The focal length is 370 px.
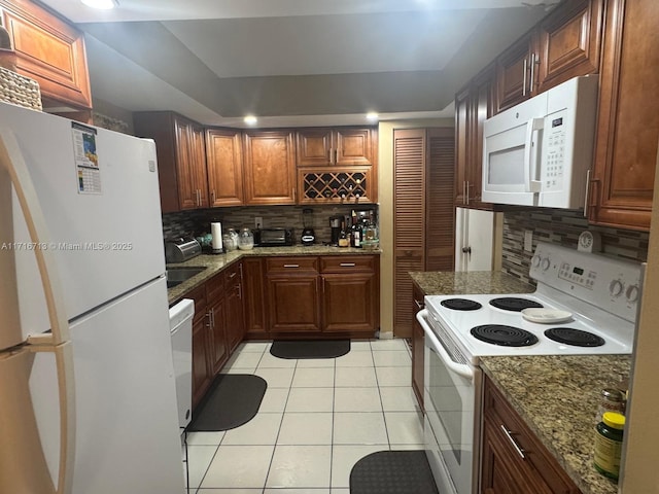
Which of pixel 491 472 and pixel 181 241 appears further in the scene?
pixel 181 241

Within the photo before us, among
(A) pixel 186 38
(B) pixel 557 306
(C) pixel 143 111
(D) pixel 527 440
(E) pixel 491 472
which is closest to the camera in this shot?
(D) pixel 527 440

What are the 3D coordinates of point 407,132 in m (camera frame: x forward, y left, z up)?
(3.38, -0.72, 1.06)

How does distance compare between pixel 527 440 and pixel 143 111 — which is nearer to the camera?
pixel 527 440

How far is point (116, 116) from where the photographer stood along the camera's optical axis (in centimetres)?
270

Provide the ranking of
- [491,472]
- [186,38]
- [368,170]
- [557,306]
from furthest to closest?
[368,170]
[186,38]
[557,306]
[491,472]

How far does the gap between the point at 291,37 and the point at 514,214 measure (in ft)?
6.04

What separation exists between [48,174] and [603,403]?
1286mm

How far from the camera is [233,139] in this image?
3.62 metres

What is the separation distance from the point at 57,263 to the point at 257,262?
278cm

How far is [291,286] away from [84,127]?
2759mm

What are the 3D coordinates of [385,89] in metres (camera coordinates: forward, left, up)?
(3.23, -0.49, 1.39)

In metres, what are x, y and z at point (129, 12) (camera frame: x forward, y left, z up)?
(1.41, 0.77, 0.90)

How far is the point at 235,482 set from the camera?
1.91m

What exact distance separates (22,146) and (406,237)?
308 cm

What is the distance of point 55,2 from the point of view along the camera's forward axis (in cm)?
131

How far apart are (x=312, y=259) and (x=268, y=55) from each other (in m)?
1.79

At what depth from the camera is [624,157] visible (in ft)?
3.47

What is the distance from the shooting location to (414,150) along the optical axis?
3.40 metres

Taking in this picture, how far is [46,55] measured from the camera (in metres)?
1.32

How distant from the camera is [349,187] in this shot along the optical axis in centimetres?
371

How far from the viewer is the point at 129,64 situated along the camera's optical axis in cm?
194

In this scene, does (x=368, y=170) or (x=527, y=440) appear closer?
(x=527, y=440)
